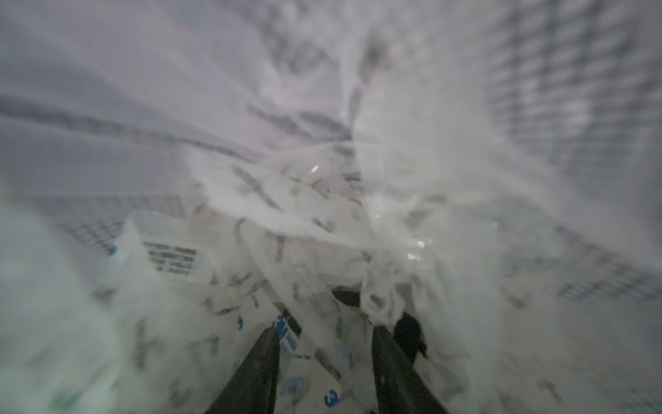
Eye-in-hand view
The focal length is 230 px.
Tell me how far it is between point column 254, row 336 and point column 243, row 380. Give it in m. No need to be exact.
0.11 m or so.
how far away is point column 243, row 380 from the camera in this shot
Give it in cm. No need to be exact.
About 7 cm from the camera.
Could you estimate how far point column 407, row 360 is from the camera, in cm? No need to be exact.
Roughly 9 cm.
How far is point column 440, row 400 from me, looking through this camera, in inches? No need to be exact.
6 in or so.
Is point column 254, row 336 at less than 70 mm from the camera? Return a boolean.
false
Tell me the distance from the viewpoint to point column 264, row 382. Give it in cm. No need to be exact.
Maybe 7 cm.
